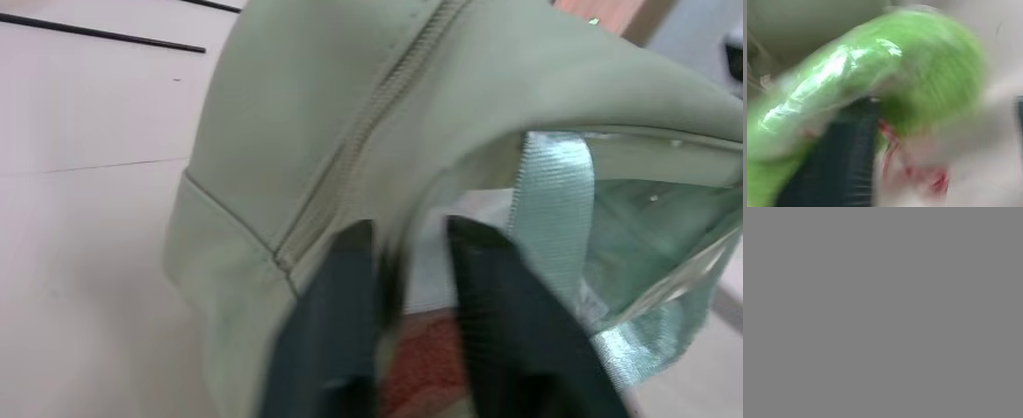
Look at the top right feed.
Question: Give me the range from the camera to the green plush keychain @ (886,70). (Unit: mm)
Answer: 91 millimeters.

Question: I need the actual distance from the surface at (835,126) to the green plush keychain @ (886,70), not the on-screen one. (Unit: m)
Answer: 0.019 meters.

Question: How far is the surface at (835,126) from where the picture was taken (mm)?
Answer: 82 millimeters.

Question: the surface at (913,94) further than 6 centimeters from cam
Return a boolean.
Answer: True

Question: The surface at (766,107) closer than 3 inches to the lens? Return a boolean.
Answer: False

